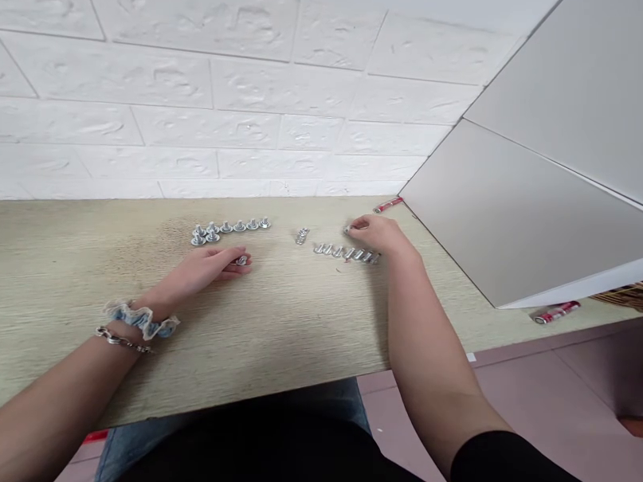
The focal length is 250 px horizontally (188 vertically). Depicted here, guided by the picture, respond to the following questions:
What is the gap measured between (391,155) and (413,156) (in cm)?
5.3

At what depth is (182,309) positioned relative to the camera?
0.304m

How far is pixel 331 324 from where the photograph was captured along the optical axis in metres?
0.347

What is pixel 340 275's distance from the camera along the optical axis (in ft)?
1.345

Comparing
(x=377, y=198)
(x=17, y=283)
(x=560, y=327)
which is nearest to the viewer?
(x=17, y=283)

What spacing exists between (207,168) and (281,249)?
0.226 m

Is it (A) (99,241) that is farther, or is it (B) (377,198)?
(B) (377,198)

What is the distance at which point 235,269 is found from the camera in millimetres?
341

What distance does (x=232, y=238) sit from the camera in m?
0.412

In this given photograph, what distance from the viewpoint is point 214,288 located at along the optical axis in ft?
1.098

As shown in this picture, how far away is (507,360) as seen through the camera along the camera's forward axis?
1330 millimetres

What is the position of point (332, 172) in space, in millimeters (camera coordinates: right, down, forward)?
(21, -181, 501)

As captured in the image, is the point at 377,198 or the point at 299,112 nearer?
the point at 299,112

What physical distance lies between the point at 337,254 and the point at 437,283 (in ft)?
0.567

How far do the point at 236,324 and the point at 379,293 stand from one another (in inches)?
8.31

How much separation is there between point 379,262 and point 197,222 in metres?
0.325

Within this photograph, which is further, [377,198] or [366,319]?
[377,198]

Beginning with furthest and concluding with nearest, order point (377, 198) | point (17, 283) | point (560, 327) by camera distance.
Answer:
point (377, 198) > point (560, 327) > point (17, 283)

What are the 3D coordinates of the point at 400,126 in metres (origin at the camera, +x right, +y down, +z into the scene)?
(0.134, -0.260, 0.442)

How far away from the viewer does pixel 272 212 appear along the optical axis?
0.480 metres

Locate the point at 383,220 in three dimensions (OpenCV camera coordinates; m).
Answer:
(0.095, -0.044, 0.416)

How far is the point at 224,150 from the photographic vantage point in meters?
0.382

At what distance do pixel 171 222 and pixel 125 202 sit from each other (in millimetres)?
117
